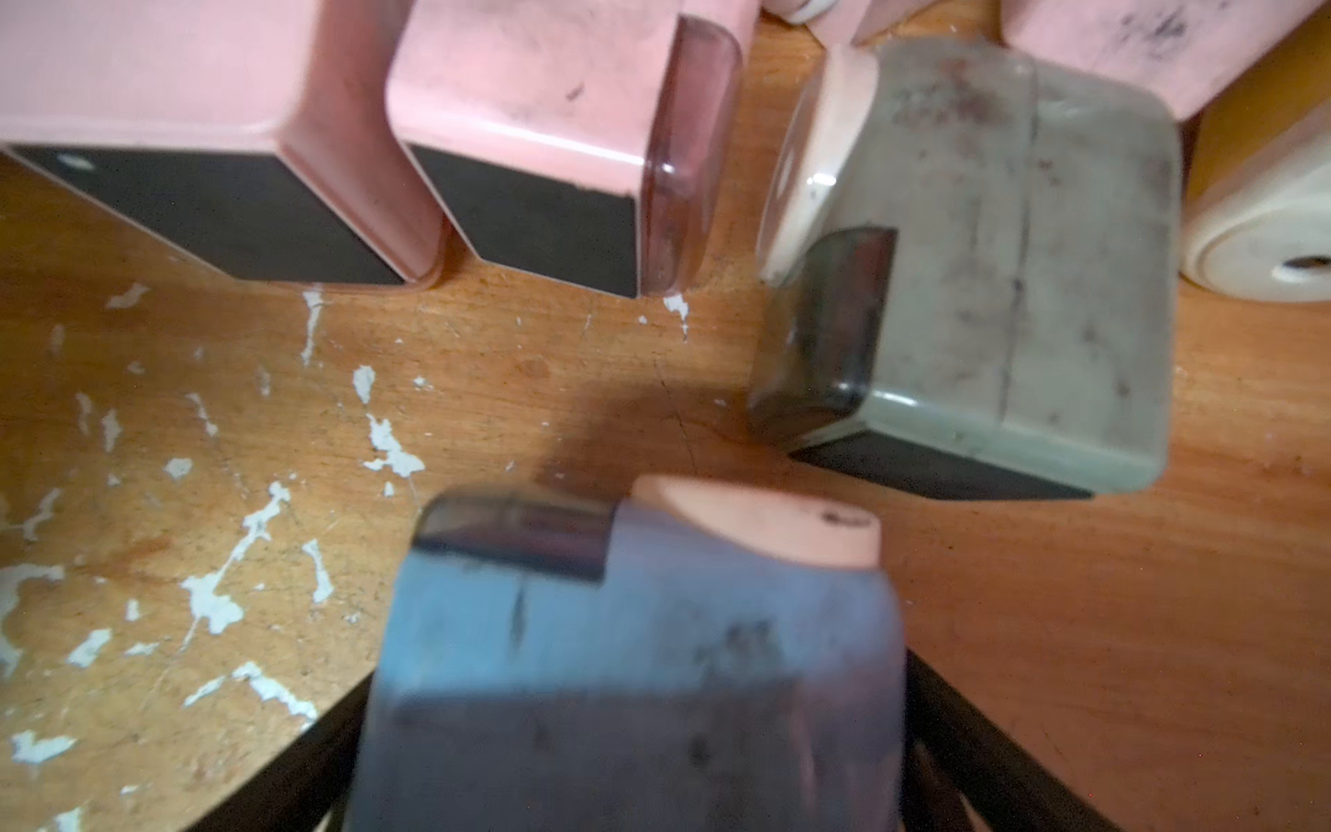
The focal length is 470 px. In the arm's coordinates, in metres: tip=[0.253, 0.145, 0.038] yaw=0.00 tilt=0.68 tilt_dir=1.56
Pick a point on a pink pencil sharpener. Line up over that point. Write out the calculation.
Pink pencil sharpener: pixel (201, 111)
Going straight down, the gripper lands at: (654, 642)
Offset right in the image: about -0.073 m
Offset up in the image: about 0.086 m
Image right, in the arm's axes = (cos(yaw), sin(yaw)) = (cos(0.00), sin(0.00)) = (1.000, 0.000)
Image up, in the arm's axes = (-sin(yaw), cos(yaw)) = (0.000, 1.000)
Move = offset right * image right + offset up * image up = -0.073 * (1.000, 0.000) + 0.086 * (0.000, 1.000) = (-0.073, 0.086) m
New position = tip + move = (0.253, 0.145) + (-0.073, 0.086) = (0.180, 0.231) m
Length of the move = sqrt((-0.073)^2 + 0.086^2) = 0.113 m
Lined up before the move (within 0.02 m)? 0.113 >= 0.02, so no
